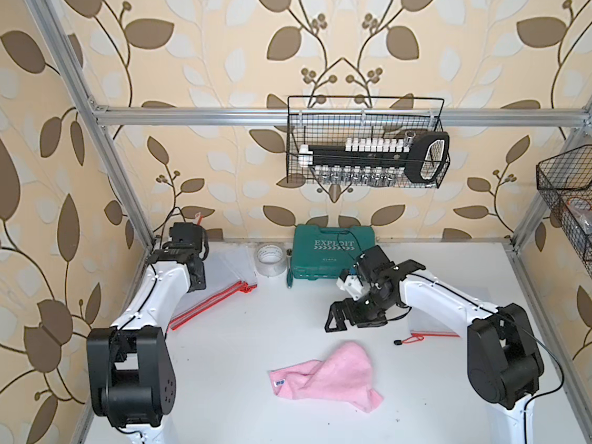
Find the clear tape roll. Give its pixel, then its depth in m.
(270, 260), 1.168 m
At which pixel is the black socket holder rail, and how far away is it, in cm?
(358, 161), 86.0 cm
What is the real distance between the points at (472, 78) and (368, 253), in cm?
47.5
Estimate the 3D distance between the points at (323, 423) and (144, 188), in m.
0.811
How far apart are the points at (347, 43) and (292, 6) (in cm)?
13.4
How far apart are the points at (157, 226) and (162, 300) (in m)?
0.738
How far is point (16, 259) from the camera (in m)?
0.726
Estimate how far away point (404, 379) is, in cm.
93.7
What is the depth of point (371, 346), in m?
0.983
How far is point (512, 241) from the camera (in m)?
1.247
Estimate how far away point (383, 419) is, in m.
0.903
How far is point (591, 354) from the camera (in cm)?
96.2
